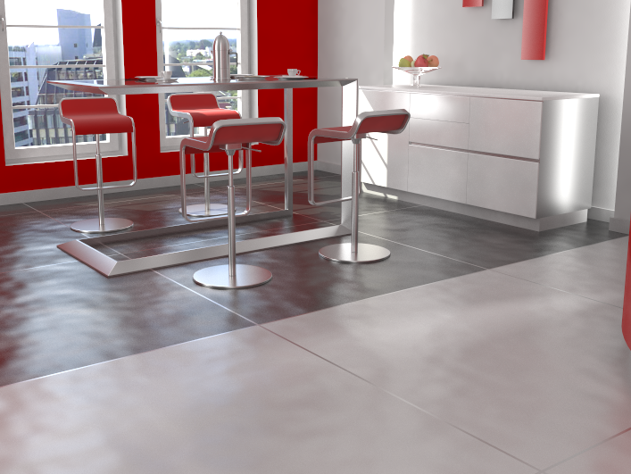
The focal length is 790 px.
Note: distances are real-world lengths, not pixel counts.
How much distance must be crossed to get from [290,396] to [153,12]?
4.57 m

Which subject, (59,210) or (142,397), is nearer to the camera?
(142,397)

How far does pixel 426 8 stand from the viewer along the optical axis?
6.62 meters

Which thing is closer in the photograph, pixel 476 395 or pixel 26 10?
pixel 476 395

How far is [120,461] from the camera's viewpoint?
7.72 feet

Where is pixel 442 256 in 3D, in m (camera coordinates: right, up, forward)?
(0.74, -0.11, 4.62)

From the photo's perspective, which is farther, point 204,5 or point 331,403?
point 204,5

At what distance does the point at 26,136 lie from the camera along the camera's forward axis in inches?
243

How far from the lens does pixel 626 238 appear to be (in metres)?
5.07

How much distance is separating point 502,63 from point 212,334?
3717 millimetres

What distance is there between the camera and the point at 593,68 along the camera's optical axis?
17.9 feet

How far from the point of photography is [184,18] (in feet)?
22.2

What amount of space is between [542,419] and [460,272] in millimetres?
1715

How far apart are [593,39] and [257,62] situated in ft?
9.85

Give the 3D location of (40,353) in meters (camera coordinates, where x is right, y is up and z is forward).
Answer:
(-1.09, -0.46, 3.15)

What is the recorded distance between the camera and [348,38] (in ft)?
23.5

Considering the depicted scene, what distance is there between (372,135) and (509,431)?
407 cm

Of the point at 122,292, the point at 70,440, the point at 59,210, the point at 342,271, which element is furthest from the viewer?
the point at 59,210

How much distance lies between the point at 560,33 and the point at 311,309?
10.4ft

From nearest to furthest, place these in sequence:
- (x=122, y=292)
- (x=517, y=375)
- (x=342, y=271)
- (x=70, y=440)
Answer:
(x=70, y=440) < (x=517, y=375) < (x=122, y=292) < (x=342, y=271)

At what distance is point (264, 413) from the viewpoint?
266cm

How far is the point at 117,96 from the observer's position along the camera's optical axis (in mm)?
6555

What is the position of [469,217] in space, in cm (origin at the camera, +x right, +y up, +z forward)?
(110, 14, 567)
